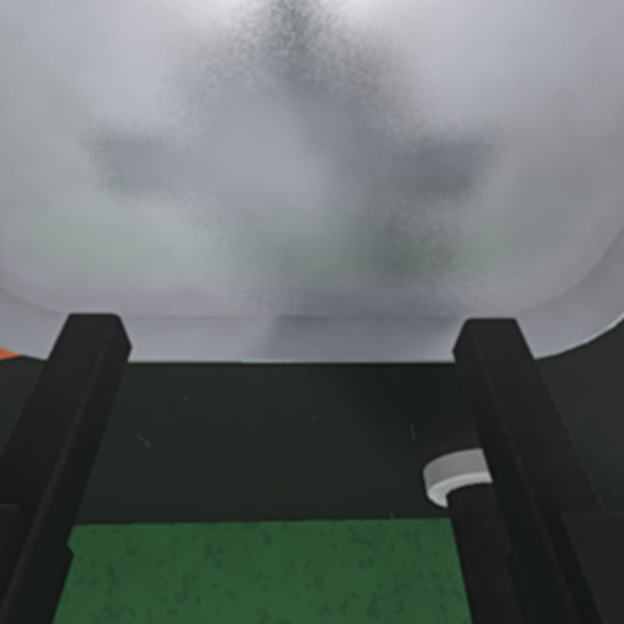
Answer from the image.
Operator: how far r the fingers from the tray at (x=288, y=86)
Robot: 86 millimetres
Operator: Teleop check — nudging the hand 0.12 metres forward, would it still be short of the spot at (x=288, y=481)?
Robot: no
